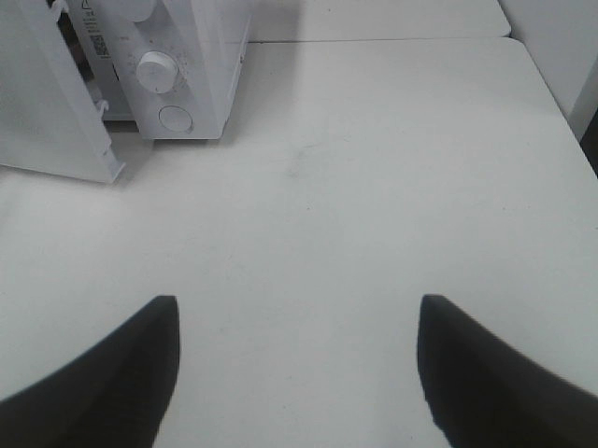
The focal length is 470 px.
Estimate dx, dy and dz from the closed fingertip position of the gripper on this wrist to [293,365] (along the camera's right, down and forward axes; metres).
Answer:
(-0.004, 0.094, 0.246)

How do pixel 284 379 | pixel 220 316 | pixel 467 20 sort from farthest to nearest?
1. pixel 467 20
2. pixel 220 316
3. pixel 284 379

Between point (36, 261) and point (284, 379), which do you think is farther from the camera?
point (36, 261)

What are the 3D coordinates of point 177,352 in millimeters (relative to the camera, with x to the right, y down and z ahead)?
(-30, 36, 116)

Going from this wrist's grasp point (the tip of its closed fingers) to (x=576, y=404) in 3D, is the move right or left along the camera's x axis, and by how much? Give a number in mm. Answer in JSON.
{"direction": "right", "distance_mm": 42}

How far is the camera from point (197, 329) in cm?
39.2

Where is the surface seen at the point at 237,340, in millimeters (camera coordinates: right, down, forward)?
(-50, 110, 383)

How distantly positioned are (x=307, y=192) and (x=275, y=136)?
3.97 inches

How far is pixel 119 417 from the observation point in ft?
0.266

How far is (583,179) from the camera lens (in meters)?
0.485

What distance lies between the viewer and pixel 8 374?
14.70 inches

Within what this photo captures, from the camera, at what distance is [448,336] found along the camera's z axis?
10.1cm

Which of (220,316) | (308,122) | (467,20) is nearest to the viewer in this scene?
(220,316)

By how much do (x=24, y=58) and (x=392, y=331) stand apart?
0.380 m

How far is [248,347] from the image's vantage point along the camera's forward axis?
378 millimetres

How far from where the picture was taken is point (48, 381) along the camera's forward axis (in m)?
0.075

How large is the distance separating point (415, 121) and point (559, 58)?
0.198 meters

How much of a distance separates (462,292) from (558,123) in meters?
0.275

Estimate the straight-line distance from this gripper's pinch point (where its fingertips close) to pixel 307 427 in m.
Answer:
0.250

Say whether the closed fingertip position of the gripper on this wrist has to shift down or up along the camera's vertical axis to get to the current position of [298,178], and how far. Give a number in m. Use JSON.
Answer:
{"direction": "up", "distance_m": 0.061}

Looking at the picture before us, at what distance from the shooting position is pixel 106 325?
0.398 metres

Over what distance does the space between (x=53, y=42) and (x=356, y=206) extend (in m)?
0.307

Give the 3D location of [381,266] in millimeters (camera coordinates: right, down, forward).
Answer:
(75, 55, 424)

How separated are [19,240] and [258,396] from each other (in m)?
0.292

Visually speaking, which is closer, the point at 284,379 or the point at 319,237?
the point at 284,379

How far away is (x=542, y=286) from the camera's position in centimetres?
40.3
